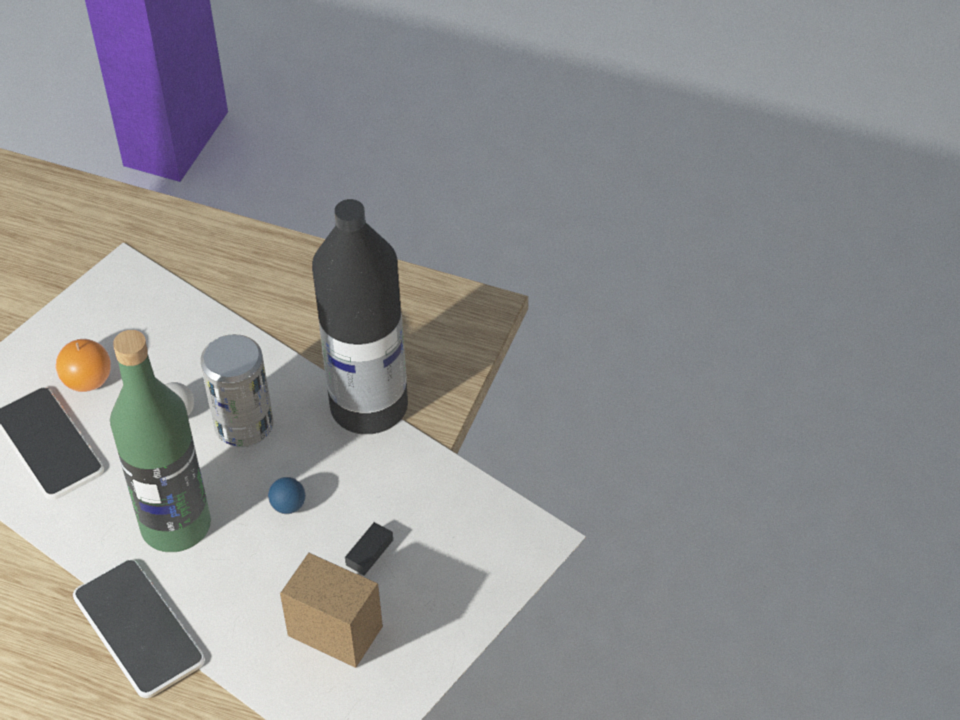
Q: Determine the distance from the bottle at 360,324 to the box at 332,609.
A: 0.30 m
Q: Tell me how far into the scene the box at 332,609 sits, measured from the camera.
A: 1.80 m
Q: From this vantage point, how far off is the bottle at 360,324?
A: 1.89 m
Q: Taking 0.8 m as the threshold, is the block at 369,548 beyond it from the camera?
A: Yes
Q: please estimate depth for the can at 237,390
A: 1.95 m
Q: What's the distance between point 165,522 and point 249,661?
A: 0.17 m
Q: If I'm looking through this camera, how far away is point 350,552?
A: 1.92 m
Q: Please tell me the depth of point 79,351 as seen from the camera.
A: 2.05 m
